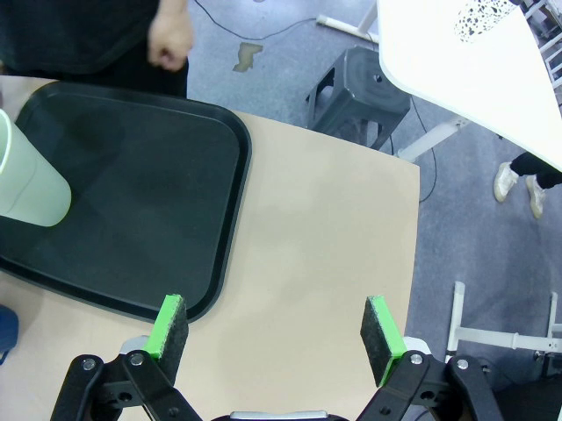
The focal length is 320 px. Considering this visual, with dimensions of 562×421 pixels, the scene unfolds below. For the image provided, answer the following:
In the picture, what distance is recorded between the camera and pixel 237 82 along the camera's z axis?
1.316 m

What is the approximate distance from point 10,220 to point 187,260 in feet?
0.824

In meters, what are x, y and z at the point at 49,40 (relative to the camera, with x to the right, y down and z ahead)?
(-0.317, -0.243, 0.300)

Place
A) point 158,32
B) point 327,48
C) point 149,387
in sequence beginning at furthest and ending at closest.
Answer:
point 327,48 > point 158,32 > point 149,387

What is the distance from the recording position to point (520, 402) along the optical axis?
0.953m

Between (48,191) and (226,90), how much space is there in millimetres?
1164

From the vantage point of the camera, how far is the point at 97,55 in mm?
353

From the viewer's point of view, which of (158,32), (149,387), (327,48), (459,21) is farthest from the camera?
(327,48)

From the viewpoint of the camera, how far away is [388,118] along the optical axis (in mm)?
1031

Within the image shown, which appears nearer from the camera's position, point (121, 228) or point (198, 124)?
point (121, 228)

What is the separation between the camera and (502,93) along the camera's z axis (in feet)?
1.716

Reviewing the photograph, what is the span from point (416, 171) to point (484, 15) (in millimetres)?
367

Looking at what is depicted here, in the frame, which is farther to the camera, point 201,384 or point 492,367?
point 492,367

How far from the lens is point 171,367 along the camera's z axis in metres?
0.105

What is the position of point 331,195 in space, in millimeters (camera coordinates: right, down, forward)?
(63, -29, 399)

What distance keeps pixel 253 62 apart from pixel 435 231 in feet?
3.762

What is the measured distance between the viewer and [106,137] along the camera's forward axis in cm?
34.9

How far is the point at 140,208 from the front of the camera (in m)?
0.344

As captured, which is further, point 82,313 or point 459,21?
point 459,21

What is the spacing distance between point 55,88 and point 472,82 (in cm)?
71.4

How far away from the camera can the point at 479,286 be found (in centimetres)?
134.5

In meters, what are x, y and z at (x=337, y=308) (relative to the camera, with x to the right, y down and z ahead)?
(0.068, 0.110, 0.374)

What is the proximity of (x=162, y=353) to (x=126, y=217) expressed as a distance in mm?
280
